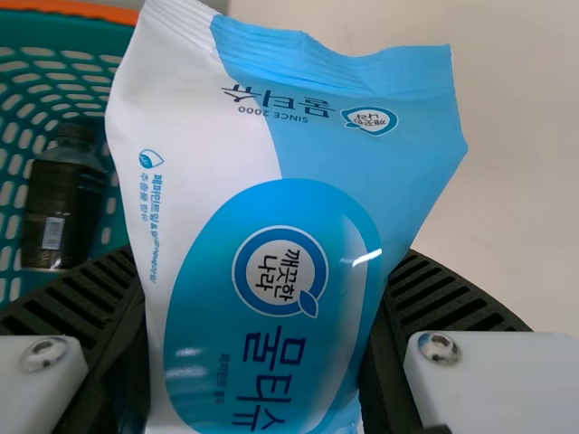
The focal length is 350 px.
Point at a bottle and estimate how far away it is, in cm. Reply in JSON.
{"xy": [67, 183], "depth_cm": 37.3}
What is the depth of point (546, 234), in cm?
31.4
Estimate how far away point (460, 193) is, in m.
0.314
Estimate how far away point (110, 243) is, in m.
0.431
